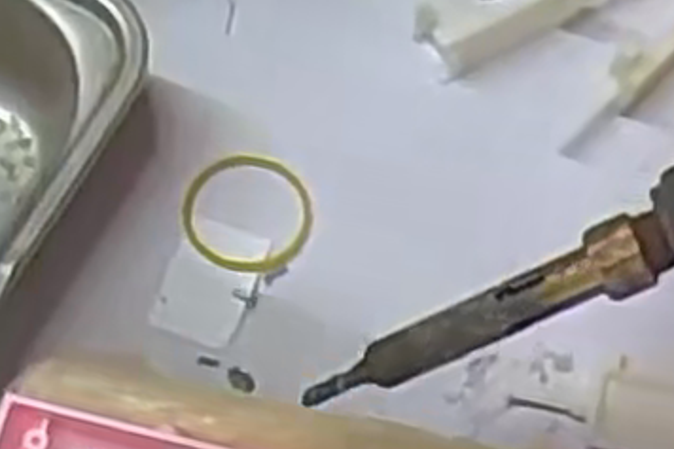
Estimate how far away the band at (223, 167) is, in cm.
32.1
